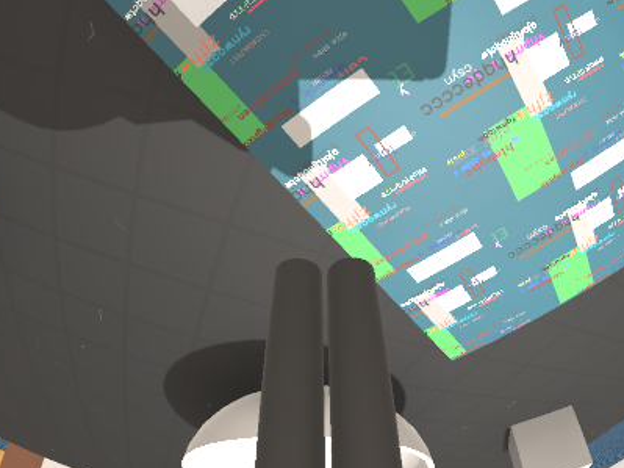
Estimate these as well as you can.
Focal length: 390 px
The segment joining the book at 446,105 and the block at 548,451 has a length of 27 centimetres.
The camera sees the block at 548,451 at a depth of 22 centimetres.
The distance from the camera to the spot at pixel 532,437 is 24 centimetres.
